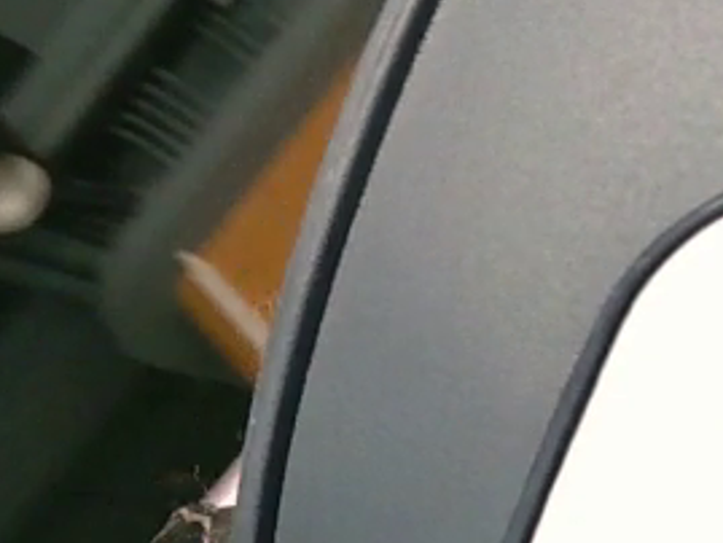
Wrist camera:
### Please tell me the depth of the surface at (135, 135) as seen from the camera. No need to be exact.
Its depth is about 212 centimeters.

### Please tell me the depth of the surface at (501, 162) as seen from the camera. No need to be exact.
Its depth is about 7 centimeters.

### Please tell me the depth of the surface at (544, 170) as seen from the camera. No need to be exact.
Its depth is about 7 centimeters.

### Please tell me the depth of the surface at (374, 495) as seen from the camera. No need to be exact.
Its depth is about 7 centimeters.

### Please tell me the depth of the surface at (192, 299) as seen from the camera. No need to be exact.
Its depth is about 205 centimeters.

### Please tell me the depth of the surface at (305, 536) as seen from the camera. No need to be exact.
Its depth is about 8 centimeters.

